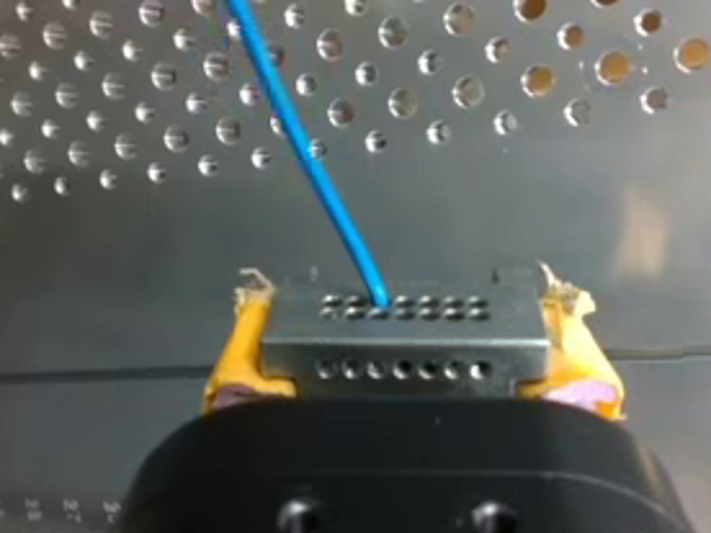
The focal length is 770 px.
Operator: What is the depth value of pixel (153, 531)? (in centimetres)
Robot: approx. 7.3 cm
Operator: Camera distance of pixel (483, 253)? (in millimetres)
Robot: approx. 230 mm
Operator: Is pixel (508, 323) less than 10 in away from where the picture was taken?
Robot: yes
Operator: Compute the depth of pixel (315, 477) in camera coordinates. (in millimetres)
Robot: approx. 77 mm
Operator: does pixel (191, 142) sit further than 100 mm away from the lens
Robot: yes
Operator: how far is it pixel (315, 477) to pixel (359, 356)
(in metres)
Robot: approx. 0.035 m
